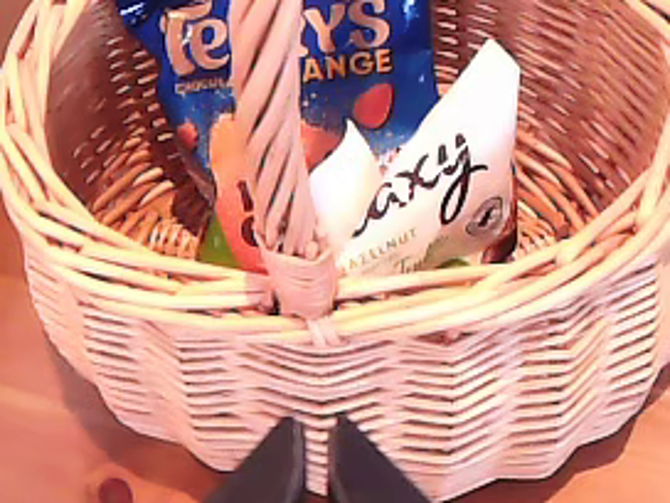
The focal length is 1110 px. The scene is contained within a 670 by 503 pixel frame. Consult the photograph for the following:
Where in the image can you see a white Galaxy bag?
[442, 183]

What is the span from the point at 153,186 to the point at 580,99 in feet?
0.52

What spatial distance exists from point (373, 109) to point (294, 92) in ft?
0.52

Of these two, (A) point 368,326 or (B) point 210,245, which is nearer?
(A) point 368,326

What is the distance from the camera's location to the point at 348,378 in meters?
0.28

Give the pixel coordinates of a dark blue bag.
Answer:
(318, 28)

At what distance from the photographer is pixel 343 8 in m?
0.37

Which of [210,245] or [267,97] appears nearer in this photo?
[267,97]

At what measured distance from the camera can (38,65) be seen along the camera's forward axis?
0.34 metres

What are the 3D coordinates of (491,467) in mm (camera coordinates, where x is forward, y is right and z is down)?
(317, 44, 61)

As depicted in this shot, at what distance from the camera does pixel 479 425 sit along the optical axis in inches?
11.77

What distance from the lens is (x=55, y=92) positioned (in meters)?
0.34

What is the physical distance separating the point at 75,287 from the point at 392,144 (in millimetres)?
145

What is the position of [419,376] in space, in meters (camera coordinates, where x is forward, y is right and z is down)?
(0.278, 0.021, 0.031)

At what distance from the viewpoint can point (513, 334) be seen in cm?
27.4

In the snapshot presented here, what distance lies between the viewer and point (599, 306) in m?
0.28

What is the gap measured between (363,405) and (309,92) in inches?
5.15

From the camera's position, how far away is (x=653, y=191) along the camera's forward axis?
0.28m

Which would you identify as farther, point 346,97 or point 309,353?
point 346,97
